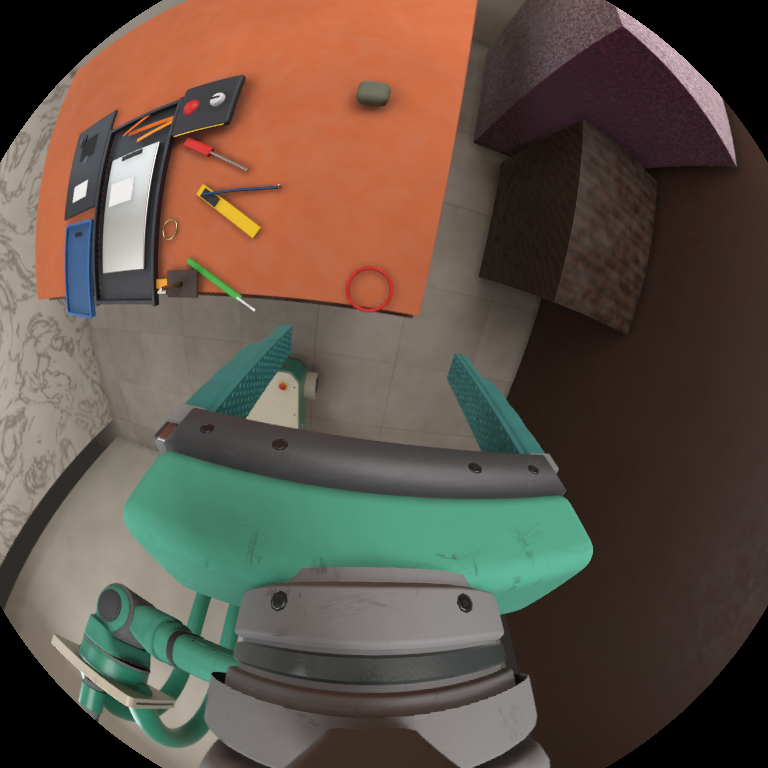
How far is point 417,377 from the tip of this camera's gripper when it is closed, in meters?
1.17

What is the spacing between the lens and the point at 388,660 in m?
0.02

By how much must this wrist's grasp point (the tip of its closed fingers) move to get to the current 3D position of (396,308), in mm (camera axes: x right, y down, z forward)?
(32, -115, 276)

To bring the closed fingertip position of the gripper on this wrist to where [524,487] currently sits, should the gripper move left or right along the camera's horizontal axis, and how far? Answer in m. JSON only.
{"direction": "right", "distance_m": 0.053}

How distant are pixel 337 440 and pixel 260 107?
0.62m

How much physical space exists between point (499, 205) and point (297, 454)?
49.70 inches

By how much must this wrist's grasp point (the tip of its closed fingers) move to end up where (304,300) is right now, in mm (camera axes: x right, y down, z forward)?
(-158, -150, 319)

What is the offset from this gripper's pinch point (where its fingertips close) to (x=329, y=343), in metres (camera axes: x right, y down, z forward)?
(-0.253, -0.170, 1.052)

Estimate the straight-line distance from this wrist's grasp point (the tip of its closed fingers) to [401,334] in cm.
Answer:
106.7

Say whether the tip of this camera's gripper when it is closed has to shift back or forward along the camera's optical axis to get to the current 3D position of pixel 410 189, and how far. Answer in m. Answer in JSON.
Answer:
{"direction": "forward", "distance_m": 0.172}

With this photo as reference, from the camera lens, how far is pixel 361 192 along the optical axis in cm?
37.9

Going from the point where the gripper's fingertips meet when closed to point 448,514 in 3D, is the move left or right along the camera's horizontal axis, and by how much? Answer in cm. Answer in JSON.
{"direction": "right", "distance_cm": 2.5}

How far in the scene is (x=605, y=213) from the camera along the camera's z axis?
45.7 cm

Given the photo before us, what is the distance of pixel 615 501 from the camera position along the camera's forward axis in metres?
0.58

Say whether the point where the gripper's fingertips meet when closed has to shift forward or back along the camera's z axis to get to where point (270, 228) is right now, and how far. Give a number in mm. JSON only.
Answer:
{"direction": "forward", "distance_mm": 193}

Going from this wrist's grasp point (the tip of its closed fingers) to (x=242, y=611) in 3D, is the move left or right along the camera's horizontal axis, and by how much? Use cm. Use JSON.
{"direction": "left", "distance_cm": 1.9}

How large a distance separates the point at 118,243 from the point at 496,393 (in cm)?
80.2

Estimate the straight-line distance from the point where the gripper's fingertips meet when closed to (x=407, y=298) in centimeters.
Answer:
30.3

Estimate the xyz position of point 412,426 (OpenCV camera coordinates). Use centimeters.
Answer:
(16.2, 24.2, 150.3)

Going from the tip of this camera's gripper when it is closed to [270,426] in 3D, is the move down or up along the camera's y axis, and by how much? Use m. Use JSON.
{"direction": "down", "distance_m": 0.038}
